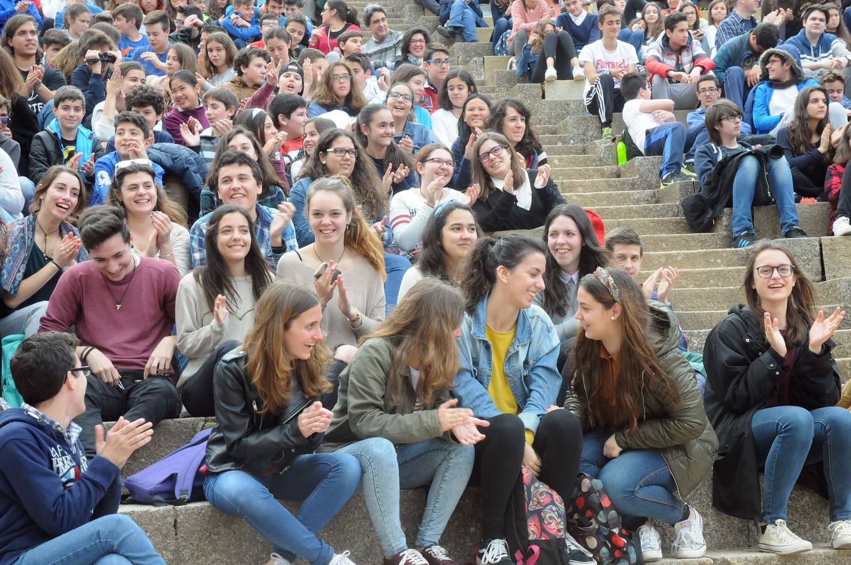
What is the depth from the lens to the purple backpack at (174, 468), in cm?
362.9
